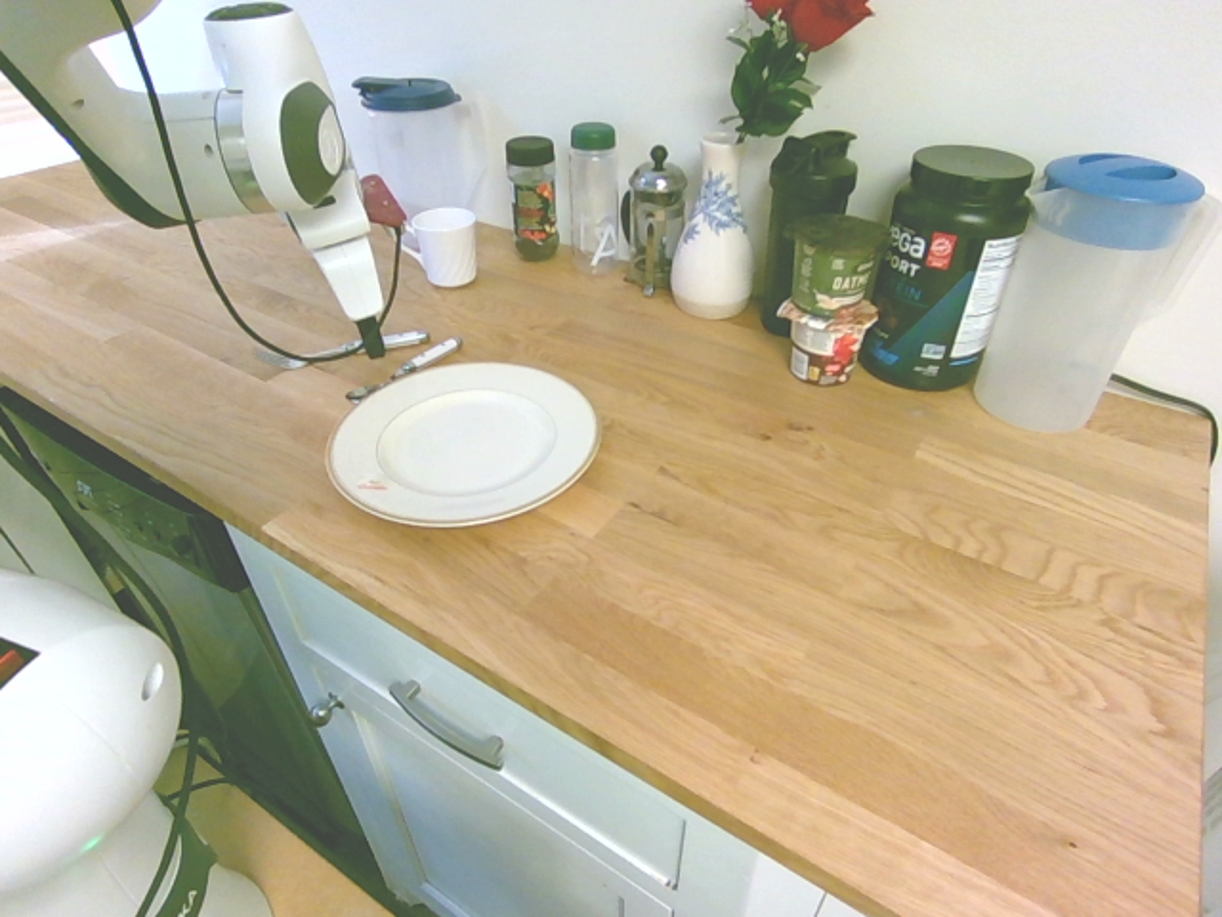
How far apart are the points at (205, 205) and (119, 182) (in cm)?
5.7
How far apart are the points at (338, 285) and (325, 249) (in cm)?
3.4
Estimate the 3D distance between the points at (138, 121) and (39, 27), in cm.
15.4
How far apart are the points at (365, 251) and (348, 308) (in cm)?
5.8
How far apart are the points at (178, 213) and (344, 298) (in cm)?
15.3
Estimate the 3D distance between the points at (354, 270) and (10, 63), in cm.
28.5
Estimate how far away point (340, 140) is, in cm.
63.7
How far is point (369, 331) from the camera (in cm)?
80.2
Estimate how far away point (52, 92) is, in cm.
47.5
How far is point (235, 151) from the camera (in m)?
0.56
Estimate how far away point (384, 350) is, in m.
0.83
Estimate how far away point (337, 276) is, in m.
0.70
